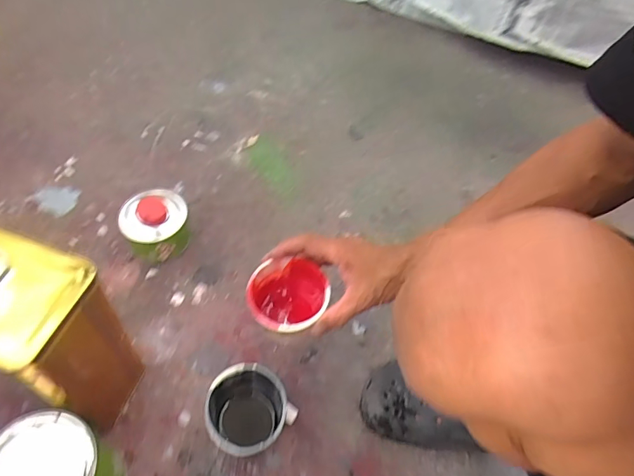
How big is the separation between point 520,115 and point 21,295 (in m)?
1.050

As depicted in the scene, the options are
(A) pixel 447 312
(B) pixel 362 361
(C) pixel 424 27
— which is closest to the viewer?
(A) pixel 447 312

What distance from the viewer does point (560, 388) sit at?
6.82 inches

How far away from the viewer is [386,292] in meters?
0.471

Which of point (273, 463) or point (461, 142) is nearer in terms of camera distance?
point (273, 463)

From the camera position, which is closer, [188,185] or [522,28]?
[188,185]

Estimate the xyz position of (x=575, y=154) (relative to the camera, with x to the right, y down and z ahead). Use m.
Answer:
(0.246, -0.079, 0.425)

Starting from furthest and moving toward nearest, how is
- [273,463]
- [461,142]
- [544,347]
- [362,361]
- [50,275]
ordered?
1. [461,142]
2. [362,361]
3. [273,463]
4. [50,275]
5. [544,347]

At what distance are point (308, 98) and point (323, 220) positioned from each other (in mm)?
325

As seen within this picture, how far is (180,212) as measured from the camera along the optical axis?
65.2cm

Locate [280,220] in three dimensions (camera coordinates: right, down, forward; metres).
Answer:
(-0.066, -0.031, 0.741)

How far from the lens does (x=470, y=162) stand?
89.8 centimetres

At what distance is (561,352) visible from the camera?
17.4 cm

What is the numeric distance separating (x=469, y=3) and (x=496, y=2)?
0.211 ft

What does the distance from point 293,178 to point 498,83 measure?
24.73 inches

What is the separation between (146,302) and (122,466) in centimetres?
22.4

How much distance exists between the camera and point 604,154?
1.351 ft

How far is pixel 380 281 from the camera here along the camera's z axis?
1.541ft

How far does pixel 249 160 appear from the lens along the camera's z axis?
32.26 inches

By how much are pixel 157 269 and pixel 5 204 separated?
315 mm

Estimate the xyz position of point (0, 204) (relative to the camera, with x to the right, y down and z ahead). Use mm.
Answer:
(-558, -59, 700)

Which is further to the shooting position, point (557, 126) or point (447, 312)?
point (557, 126)

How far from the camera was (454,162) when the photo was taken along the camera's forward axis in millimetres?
894
